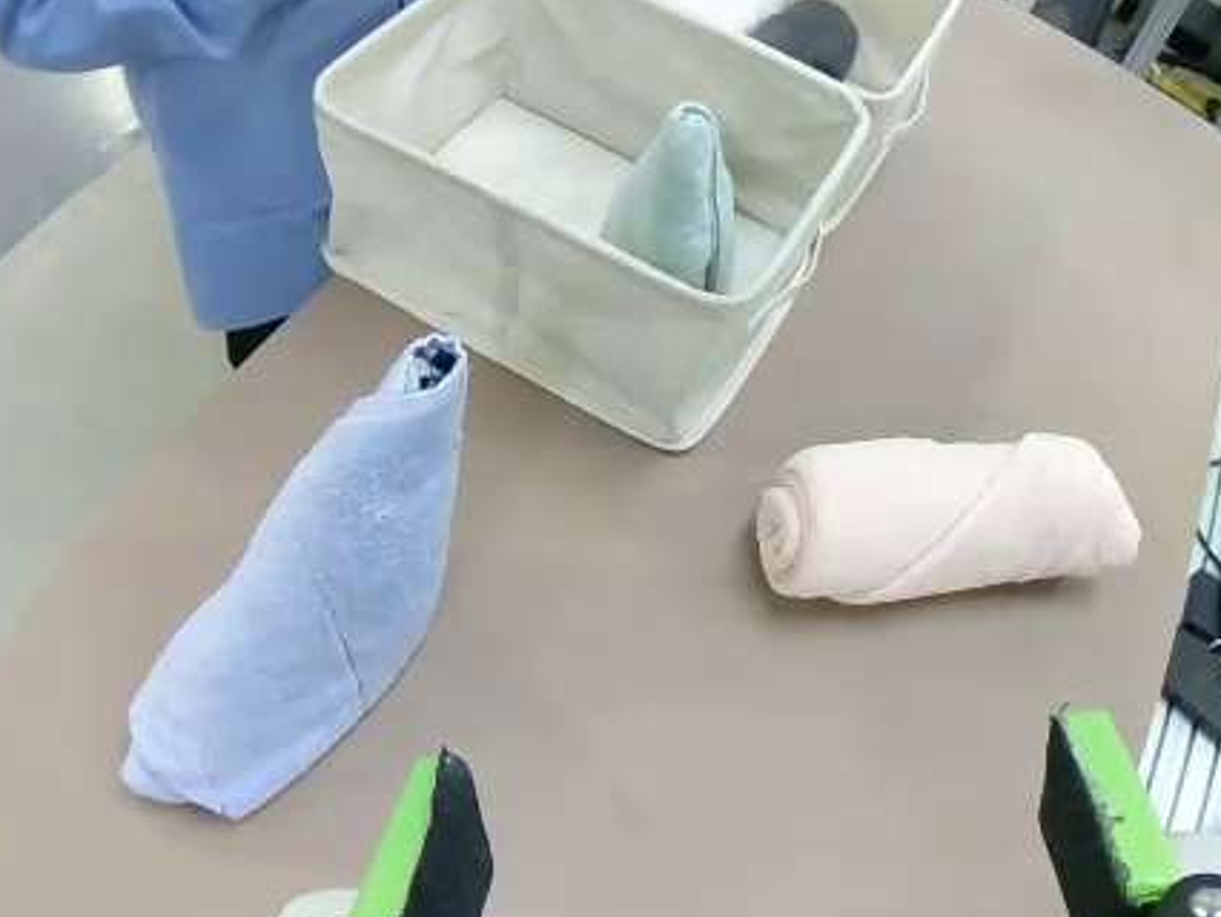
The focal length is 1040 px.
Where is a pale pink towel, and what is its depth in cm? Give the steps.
Location: (869, 520)
Endpoints: (939, 442), (954, 588)
Apparent size = √((954 − 939)² + (588 − 442)²) = 147 px
Physical size ≈ 8.3 cm
Depth = focal length × physical size / apparent size = 1040 × 8.3 / 147 = 58.7 cm
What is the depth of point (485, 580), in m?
0.559
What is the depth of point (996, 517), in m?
0.564
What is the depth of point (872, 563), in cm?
54.6
